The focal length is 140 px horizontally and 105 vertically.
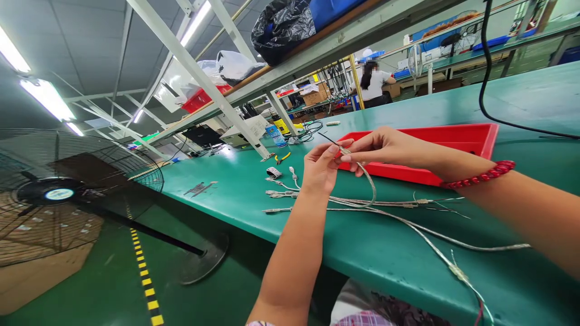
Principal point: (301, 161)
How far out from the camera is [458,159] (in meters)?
0.15

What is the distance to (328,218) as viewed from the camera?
30.9 cm

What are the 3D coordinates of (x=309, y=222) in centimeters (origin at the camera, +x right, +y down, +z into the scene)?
(1.3, 13.0, 22.8)

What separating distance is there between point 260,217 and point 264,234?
0.07 m

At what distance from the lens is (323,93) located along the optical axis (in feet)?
9.86

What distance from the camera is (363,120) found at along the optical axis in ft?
4.14

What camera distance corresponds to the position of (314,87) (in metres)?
2.88

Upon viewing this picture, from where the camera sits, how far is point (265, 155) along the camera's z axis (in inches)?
31.57

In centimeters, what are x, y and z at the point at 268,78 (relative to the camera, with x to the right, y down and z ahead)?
(-10.9, -36.6, 46.9)

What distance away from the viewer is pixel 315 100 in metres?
3.04

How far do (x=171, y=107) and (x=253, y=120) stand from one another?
79.6 cm

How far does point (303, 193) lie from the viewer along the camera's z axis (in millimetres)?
238

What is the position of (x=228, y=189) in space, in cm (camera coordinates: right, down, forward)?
(-32.0, 16.4, 62.0)

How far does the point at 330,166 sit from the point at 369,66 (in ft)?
8.83

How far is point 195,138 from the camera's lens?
1975 millimetres
